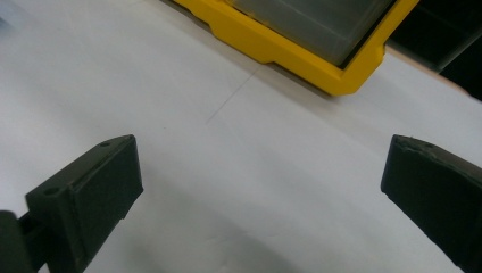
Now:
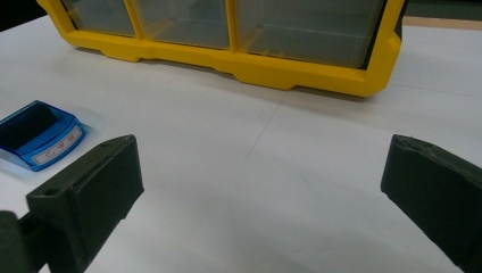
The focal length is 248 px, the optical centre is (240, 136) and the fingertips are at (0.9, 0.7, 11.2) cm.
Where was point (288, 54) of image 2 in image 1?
[273, 24]
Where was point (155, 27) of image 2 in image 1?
out of view
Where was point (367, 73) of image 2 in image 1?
[345, 73]
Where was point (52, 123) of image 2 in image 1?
out of view
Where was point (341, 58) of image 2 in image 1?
[323, 49]
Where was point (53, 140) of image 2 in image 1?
out of view
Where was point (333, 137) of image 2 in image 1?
[298, 125]
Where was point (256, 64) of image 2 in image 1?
[240, 23]
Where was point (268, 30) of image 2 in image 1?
out of view
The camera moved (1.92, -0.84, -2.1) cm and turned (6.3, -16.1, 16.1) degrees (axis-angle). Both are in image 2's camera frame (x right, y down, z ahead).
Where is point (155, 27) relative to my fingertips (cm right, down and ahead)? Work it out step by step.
Match in image 1: out of view, so can't triangulate
Depth by eye ≈ 26.5 cm
Right of the camera = (x - centre x) * depth / focal length = (155 - 240) * 26.5 / 248 = -9.1 cm
Down from the camera = (y - centre y) * depth / focal length = (27 - 136) * 26.5 / 248 = -11.6 cm
Offset = (right, down, depth) - fingertips = (-9.1, -11.6, 26.5) - (0.9, 0.7, 11.2) = (-10.0, -12.3, 15.3) cm
If I closed now, would that point be between the fingertips? no
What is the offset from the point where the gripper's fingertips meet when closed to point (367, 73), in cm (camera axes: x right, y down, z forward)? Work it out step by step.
Match in image 1: (345, 73)
Lens distortion: small
With the camera's turn undone = (345, 73) rotated by (-6.3, 16.1, -16.1) degrees = (412, 53)
Parallax in x = 412 - 367 = 45 px
Pixels from centre = 412 - 240 = 172 px
Depth = (focal length * move right - pixels from centre * move ahead) / parallax = (248 * 1.92 - 172 * (-2.1)) / 45 = (476.16 - (-361.2)) / 45 = 837.36 / 45 = 18.6 cm
Right of the camera = (x - centre x) * depth / focal length = (367 - 240) * 18.6 / 248 = 9.5 cm
Down from the camera = (y - centre y) * depth / focal length = (73 - 136) * 18.6 / 248 = -4.7 cm
Offset = (right, down, depth) - fingertips = (9.5, -4.7, 18.6) - (0.9, 0.7, 11.2) = (8.6, -5.4, 7.4) cm
If I closed now, would that point be between the fingertips? no
